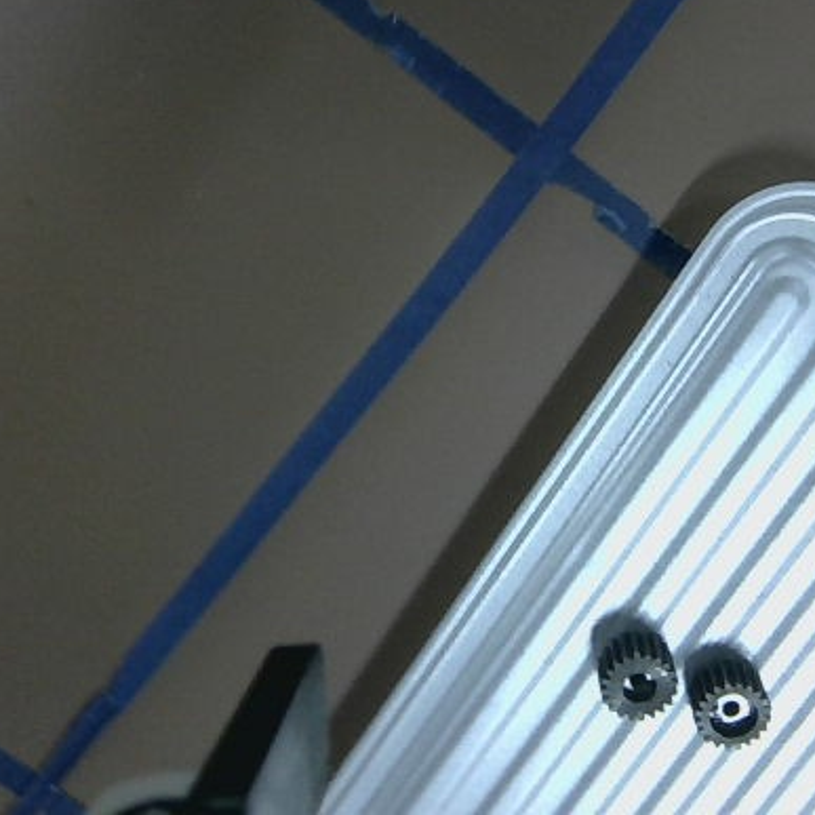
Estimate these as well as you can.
the gear near column 634, row 668 camera distance (mm) ... 266
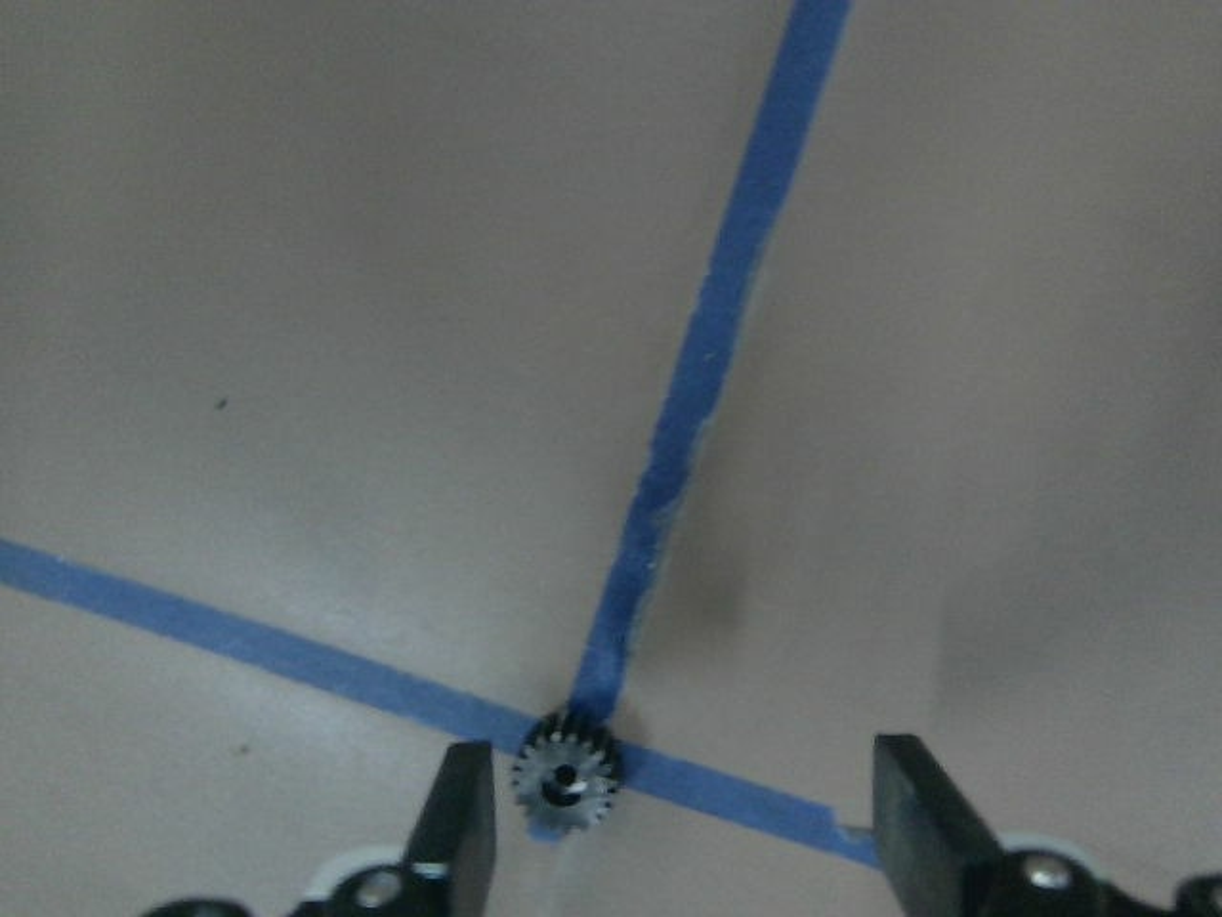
the gear camera distance (mm) ... 185
